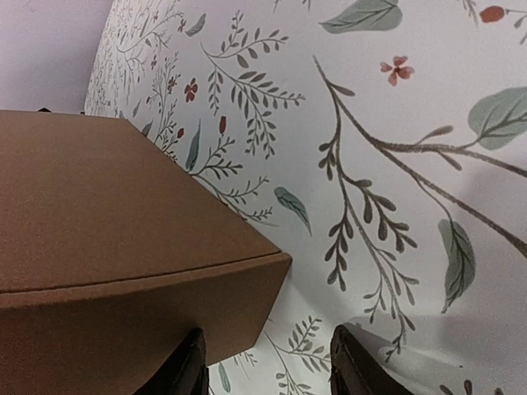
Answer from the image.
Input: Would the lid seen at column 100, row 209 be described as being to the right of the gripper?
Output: no
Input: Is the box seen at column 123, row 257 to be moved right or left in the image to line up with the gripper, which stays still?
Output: right
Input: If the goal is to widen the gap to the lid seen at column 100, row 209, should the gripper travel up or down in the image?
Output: down
